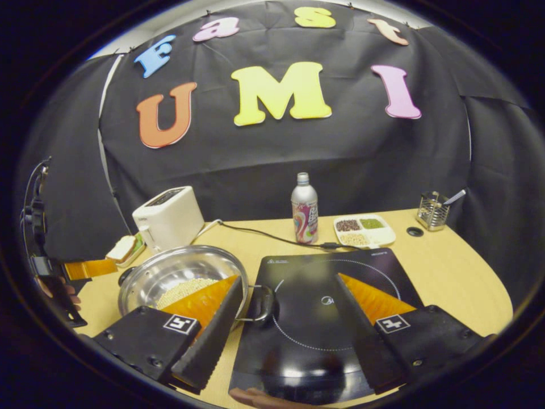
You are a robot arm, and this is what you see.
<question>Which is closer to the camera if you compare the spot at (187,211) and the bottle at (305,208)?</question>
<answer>The nearer one is the bottle at (305,208).</answer>
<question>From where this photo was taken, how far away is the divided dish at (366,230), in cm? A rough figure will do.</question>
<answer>About 45 centimetres.</answer>
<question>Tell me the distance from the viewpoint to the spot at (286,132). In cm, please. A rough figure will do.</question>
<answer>About 61 centimetres from the camera.</answer>
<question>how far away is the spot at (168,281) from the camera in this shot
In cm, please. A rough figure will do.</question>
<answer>It's roughly 32 centimetres from the lens.</answer>
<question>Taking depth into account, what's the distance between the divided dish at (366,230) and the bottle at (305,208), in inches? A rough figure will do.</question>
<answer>Best guess: 8 inches.</answer>
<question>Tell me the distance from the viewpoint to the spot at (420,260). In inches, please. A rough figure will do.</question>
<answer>Roughly 12 inches from the viewpoint.</answer>
